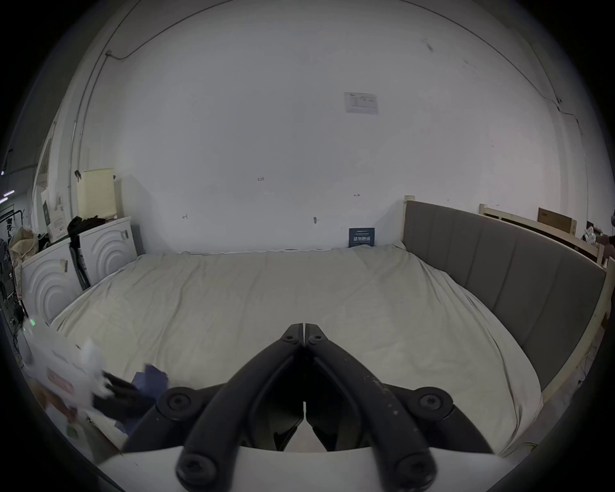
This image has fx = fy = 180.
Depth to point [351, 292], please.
around 62.2 centimetres

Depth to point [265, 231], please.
around 120.1 centimetres

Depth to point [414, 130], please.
around 95.3 centimetres

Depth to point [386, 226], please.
around 117.1 centimetres

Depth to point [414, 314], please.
around 46.8 centimetres

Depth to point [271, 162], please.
around 106.5 centimetres

